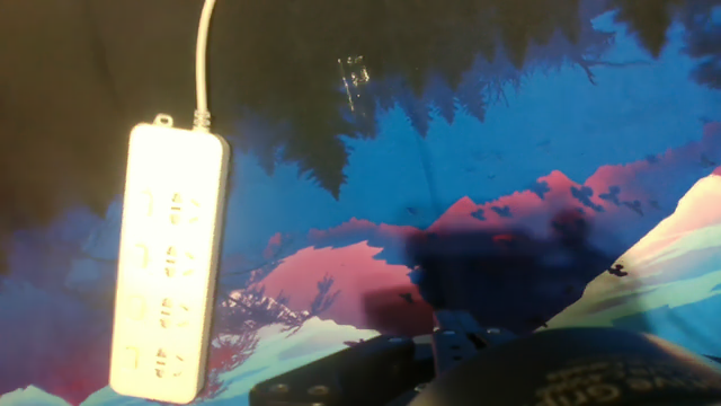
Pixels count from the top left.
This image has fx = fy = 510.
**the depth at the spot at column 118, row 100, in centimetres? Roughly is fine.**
42 centimetres

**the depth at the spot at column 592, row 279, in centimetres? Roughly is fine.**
43 centimetres

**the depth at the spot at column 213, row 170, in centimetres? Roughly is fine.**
39 centimetres

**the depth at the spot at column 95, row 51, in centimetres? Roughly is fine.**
41 centimetres

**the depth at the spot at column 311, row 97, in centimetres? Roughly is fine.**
41 centimetres

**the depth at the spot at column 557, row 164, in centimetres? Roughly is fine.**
42 centimetres

